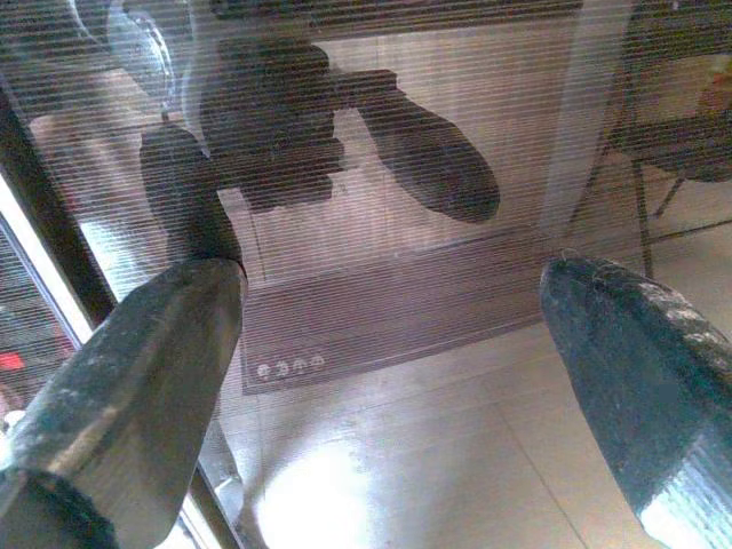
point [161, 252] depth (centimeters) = 10
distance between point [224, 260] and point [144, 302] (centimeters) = 3
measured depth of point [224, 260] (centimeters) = 10
